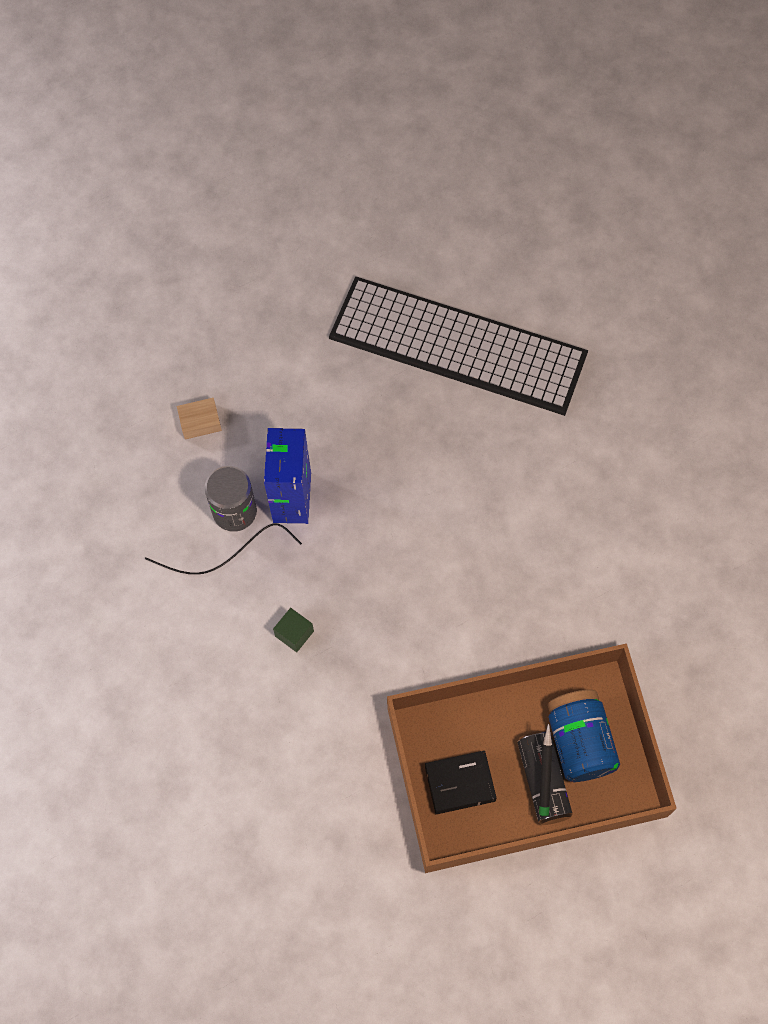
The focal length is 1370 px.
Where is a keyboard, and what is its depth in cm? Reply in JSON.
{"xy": [459, 345], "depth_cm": 238.6}
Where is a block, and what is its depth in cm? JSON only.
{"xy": [293, 629], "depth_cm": 216.7}
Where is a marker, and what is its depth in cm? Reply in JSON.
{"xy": [546, 774], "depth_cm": 202.8}
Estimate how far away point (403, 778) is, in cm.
212.1
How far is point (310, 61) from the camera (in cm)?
264.1
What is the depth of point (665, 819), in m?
2.094
